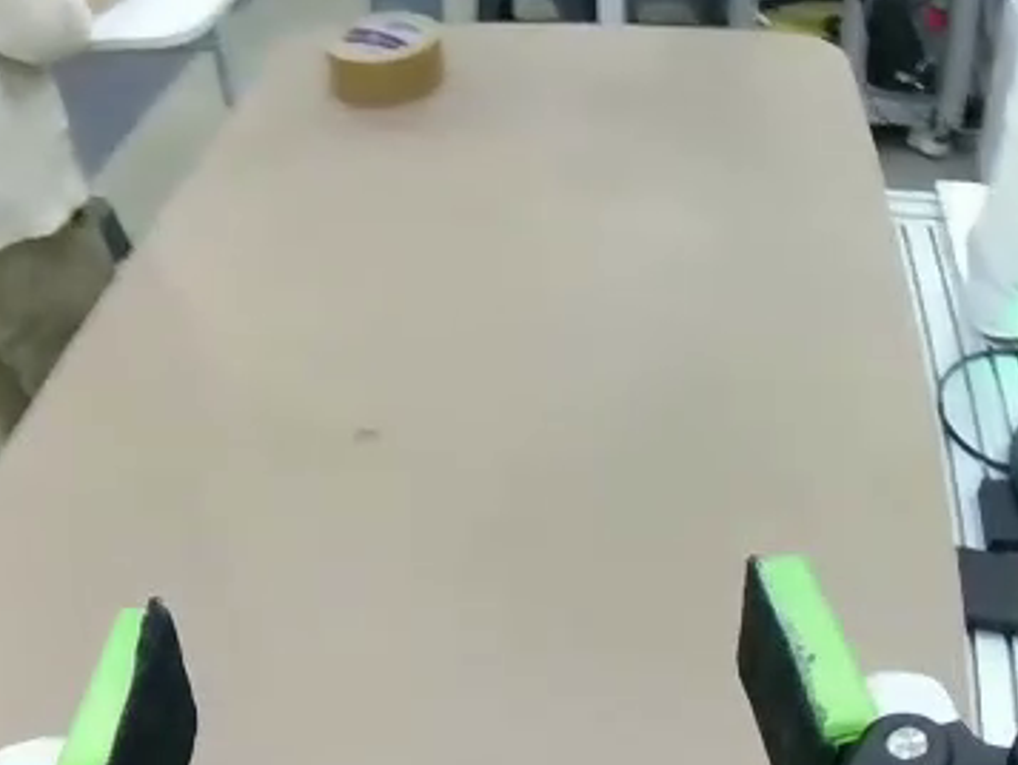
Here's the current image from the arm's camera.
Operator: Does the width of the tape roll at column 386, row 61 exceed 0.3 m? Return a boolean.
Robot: False
